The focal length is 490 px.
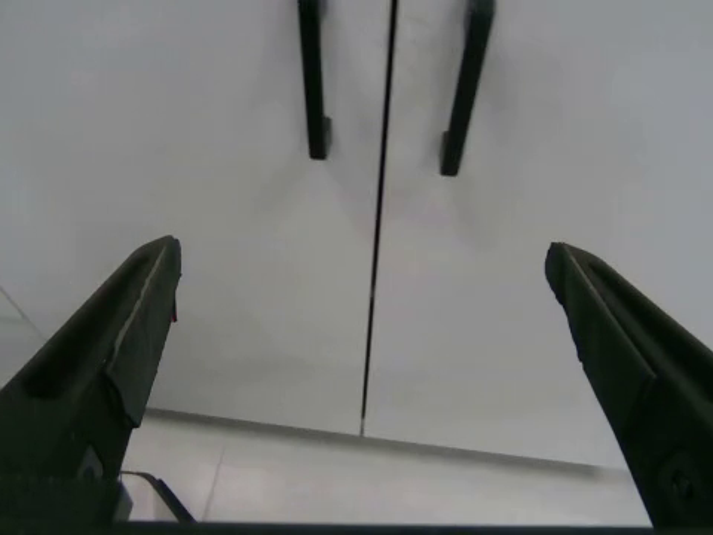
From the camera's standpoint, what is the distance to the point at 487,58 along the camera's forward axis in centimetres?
25.5

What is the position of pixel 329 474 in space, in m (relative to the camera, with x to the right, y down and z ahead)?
(-0.038, 0.276, 0.649)

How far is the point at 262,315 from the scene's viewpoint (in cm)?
45.2

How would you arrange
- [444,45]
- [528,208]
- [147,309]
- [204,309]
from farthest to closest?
[204,309]
[528,208]
[444,45]
[147,309]

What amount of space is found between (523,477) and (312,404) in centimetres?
30.2

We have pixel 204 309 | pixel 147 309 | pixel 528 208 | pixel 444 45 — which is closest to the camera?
pixel 147 309

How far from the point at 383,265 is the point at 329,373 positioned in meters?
0.183

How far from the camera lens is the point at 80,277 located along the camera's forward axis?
0.447 m

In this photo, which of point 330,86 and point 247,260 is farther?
point 247,260

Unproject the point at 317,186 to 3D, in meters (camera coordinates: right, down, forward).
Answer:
(-0.028, -0.055, 0.332)

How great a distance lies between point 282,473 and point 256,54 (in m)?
0.552

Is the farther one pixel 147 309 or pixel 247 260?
pixel 247 260

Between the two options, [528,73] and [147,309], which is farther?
[528,73]

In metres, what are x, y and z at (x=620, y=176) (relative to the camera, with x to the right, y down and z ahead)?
(0.155, -0.054, 0.297)

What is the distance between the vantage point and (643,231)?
0.325 meters

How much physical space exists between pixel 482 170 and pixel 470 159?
0.011 m

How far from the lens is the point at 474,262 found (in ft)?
1.195

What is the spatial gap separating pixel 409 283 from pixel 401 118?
0.145m

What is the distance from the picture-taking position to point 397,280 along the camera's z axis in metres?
0.389

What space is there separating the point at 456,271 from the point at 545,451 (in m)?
0.330

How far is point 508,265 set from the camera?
1.189ft

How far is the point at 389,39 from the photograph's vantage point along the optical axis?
0.830ft

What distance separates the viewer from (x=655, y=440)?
8.6cm
